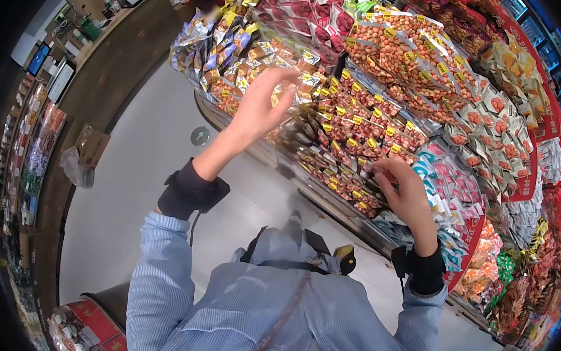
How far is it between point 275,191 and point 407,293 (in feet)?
3.864

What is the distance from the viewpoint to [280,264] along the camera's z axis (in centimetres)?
41.2

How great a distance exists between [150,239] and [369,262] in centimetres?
135.7

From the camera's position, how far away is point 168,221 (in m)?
0.282

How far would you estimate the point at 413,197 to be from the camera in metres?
0.234

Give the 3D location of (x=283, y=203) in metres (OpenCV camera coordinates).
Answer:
(0.022, 0.196, 1.406)

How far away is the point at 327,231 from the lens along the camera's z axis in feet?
4.176

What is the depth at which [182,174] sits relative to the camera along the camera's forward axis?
29.3cm

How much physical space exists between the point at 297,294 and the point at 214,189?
220 mm

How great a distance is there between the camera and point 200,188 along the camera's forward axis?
30.0 centimetres

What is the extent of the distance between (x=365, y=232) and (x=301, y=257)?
11.91 inches

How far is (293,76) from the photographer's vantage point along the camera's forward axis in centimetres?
26.5

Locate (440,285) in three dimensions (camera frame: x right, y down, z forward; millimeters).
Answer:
(285, 196, 232)

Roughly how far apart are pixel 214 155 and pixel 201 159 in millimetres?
24

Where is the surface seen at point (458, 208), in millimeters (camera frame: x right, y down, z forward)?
(459, 82, 363)

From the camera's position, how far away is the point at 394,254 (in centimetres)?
30.6

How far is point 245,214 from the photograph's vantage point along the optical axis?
62.15 inches

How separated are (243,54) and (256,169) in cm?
97.4

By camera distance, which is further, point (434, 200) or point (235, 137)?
point (434, 200)
